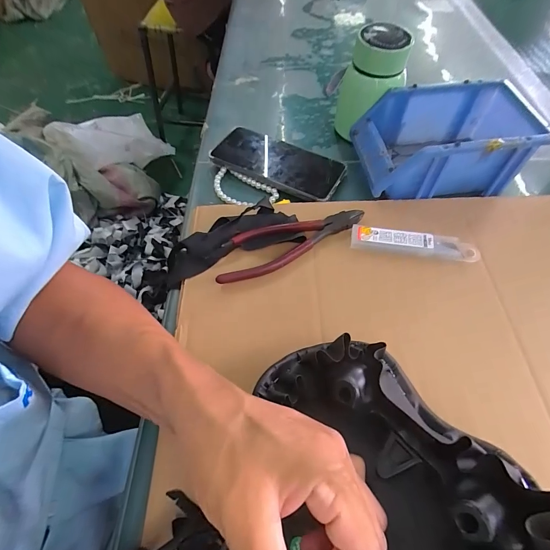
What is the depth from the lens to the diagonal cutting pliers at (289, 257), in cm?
32.7
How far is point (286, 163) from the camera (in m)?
0.390
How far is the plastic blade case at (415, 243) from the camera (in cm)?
32.1
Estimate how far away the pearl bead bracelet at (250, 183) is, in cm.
38.2
